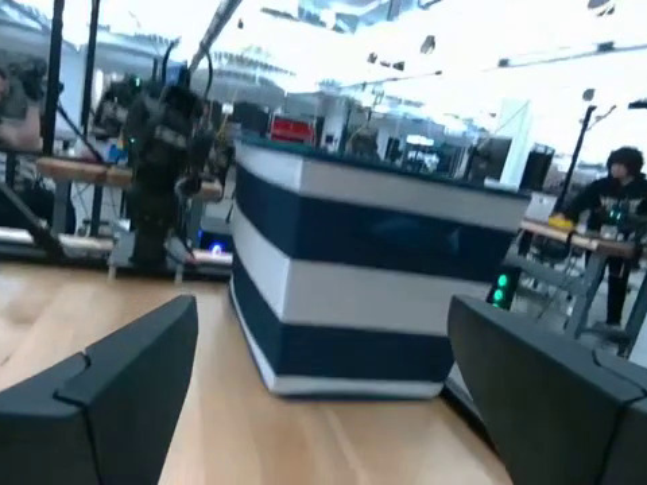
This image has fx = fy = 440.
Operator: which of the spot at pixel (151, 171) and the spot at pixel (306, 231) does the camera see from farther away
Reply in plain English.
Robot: Comparing the spot at pixel (306, 231) and the spot at pixel (151, 171), the more distant object is the spot at pixel (151, 171).
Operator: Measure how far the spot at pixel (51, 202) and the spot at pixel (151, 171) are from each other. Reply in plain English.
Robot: As the crow flies, the spot at pixel (51, 202) to the spot at pixel (151, 171) is 1.58 m.
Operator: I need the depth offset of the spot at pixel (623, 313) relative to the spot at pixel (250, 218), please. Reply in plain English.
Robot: Compared with the spot at pixel (250, 218), the spot at pixel (623, 313) is farther from the lens by 2.92 m.
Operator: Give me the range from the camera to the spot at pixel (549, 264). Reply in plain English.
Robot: The estimated depth of the spot at pixel (549, 264) from the camera is 3.52 m.
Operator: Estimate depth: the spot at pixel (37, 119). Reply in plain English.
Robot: The camera is separated from the spot at pixel (37, 119) by 1.95 m.
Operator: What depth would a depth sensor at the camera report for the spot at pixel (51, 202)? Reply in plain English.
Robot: From where the picture was taken, the spot at pixel (51, 202) is about 1.89 m away.
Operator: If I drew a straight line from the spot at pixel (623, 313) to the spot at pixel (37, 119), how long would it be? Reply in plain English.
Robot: Going straight from the spot at pixel (623, 313) to the spot at pixel (37, 119) covers 4.04 m.
